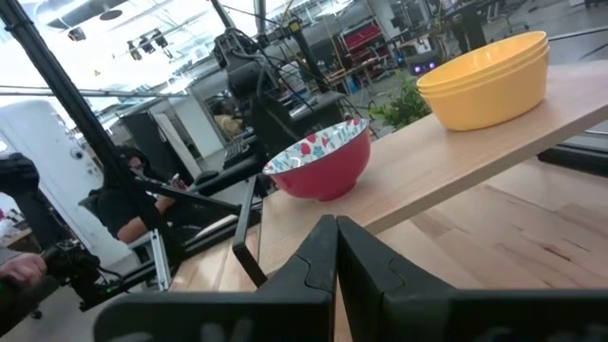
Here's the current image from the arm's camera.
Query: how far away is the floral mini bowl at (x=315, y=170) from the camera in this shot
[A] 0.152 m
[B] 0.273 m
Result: B
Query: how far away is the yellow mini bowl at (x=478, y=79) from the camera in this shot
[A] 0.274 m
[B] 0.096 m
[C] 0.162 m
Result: A
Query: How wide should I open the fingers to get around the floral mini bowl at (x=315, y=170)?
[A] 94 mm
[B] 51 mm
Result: A
